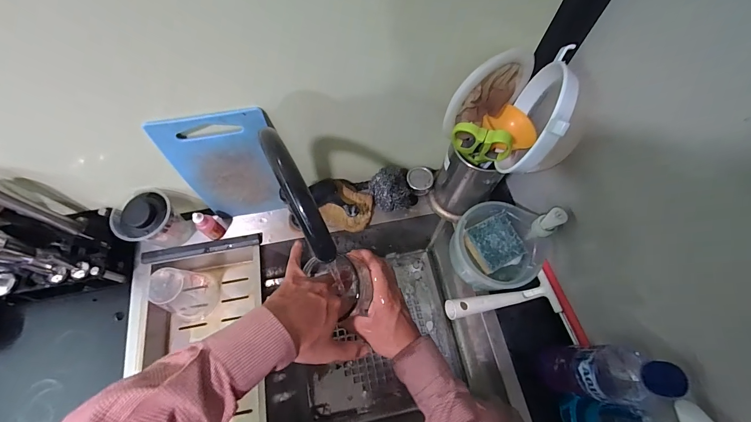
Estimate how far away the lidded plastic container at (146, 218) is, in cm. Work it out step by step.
Edges: (109, 226), (194, 226)
Actual size: about 14.2 cm
Size in pixels = 194 - 109 = 85 px
Focal length: about 330 px
Depth = focal length * actual size / size in pixels = 330 * 14.2 / 85 = 55.1 cm
